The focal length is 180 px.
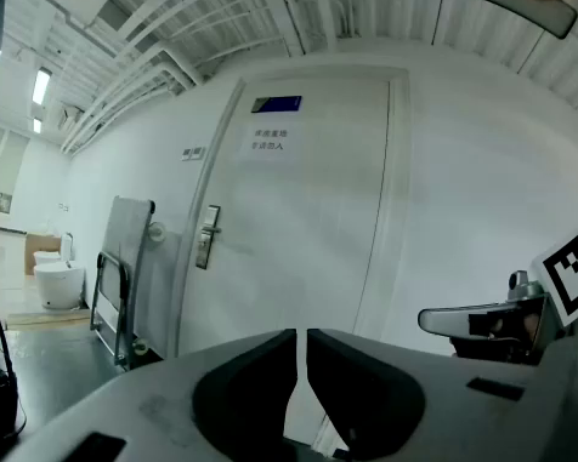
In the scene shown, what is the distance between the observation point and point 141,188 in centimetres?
126.5

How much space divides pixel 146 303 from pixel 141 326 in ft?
0.700

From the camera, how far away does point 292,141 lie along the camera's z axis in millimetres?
849

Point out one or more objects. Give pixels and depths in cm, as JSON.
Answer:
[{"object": "door lock", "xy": [207, 237], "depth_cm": 89.6}]

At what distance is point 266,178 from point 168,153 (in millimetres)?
952

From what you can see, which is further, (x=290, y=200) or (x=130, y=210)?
(x=130, y=210)

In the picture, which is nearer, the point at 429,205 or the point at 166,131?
the point at 429,205

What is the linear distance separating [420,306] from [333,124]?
880 mm

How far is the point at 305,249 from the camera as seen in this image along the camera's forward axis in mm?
747

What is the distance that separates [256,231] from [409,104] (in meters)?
0.976

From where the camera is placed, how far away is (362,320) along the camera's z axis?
0.628m

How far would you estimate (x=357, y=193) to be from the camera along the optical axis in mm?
721

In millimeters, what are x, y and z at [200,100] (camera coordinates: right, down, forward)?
(-703, -1046, 1221)

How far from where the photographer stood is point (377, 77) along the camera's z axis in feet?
2.570

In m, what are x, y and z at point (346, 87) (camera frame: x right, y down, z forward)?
(0.300, -0.773, 0.821)

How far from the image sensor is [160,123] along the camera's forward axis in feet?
4.482

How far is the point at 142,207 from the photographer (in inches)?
36.07
